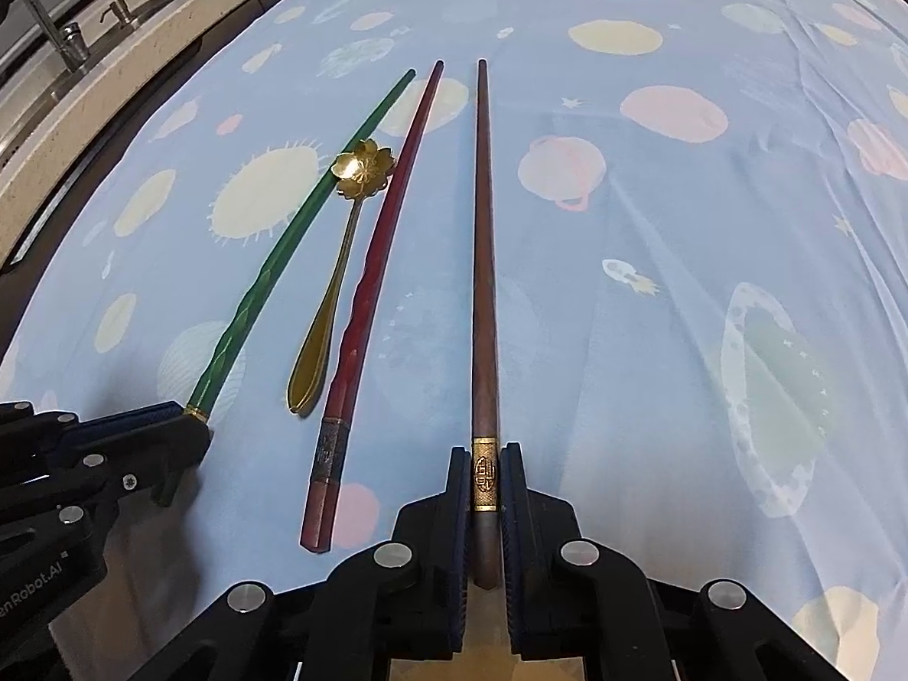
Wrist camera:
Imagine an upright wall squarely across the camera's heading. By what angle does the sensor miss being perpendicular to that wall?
about 31°
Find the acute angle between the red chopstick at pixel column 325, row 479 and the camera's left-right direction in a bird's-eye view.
about 78°
